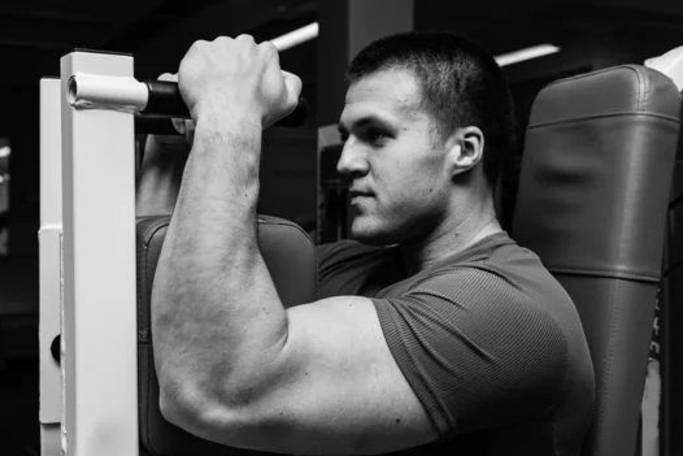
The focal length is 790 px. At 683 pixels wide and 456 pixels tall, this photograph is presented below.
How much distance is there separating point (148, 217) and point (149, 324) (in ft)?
0.43

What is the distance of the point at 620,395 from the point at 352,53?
3.39 m

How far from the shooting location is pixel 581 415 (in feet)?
3.34

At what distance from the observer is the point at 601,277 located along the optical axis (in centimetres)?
107

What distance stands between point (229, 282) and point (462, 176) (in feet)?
1.62

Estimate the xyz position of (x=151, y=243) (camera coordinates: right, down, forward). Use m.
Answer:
(-0.20, 0.02, 0.84)

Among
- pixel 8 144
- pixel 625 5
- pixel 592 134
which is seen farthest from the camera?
pixel 8 144

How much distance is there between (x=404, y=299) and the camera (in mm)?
976

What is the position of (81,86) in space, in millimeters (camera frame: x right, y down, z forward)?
(-246, -134, 751)

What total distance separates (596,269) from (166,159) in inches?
25.8

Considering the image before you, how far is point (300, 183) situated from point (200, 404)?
28.0ft

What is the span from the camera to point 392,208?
1.15 m

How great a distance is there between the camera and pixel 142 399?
0.82 metres

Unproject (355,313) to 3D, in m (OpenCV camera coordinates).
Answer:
(0.02, 0.10, 0.93)

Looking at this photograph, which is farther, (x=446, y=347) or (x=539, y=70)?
(x=539, y=70)

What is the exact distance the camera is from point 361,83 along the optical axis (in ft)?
3.92

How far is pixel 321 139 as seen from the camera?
3.37m

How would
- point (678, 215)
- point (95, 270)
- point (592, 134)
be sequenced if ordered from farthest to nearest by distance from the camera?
point (678, 215) → point (592, 134) → point (95, 270)

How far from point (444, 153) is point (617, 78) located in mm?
263

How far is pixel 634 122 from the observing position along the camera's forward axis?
106 cm

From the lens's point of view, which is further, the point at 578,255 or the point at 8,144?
the point at 8,144

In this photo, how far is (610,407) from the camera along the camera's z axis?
1049mm
